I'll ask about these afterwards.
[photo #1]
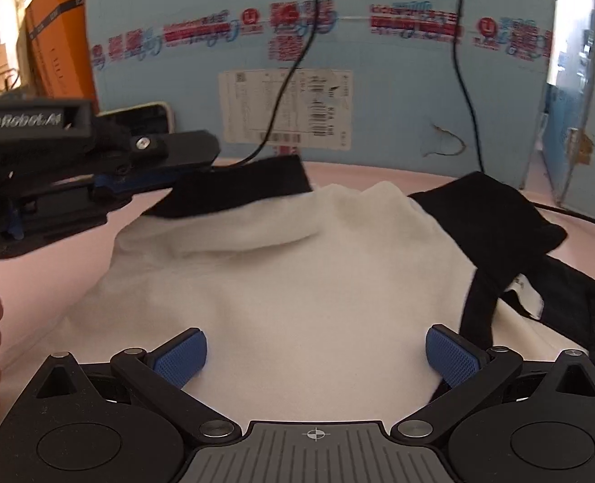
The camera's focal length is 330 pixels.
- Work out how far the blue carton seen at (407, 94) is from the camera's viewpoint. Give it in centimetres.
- 25.5 cm
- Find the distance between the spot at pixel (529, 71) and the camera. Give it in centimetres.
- 20.2 cm
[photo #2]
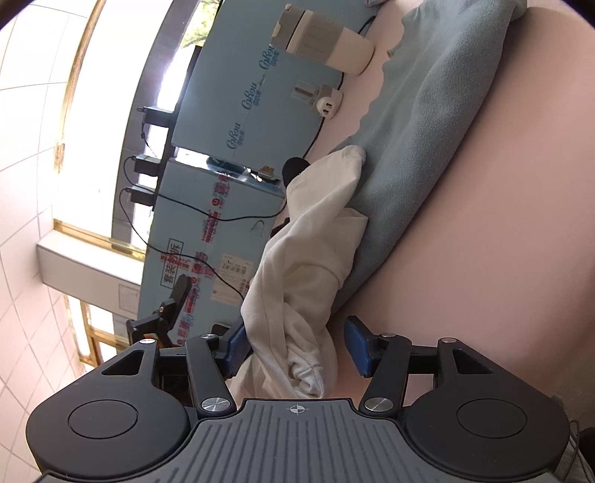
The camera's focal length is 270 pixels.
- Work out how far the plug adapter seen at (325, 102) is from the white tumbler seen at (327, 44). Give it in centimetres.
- 10.5 cm
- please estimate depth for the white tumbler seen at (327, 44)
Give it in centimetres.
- 31.3 cm
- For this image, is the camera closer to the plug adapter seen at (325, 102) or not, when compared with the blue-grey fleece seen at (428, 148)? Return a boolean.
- false
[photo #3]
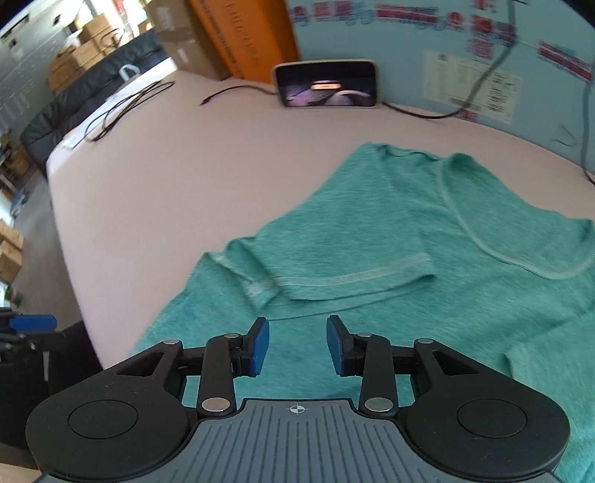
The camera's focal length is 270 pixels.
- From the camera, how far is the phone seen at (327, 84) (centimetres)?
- 33.0 cm
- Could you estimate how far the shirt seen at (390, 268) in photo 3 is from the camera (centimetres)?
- 22.5 cm
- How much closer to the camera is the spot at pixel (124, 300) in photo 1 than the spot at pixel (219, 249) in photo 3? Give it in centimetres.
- 10.8 cm
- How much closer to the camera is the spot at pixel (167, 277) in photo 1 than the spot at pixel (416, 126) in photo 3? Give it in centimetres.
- 13.3 cm
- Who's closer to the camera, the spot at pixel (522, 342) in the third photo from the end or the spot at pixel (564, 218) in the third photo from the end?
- the spot at pixel (522, 342) in the third photo from the end
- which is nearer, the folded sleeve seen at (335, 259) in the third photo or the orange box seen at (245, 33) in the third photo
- the folded sleeve
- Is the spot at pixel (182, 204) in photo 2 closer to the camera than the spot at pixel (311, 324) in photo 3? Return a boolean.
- false
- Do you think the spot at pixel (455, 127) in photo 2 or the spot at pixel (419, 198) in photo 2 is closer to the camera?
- the spot at pixel (455, 127) in photo 2
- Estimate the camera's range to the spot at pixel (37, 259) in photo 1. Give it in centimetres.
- 23.1 cm
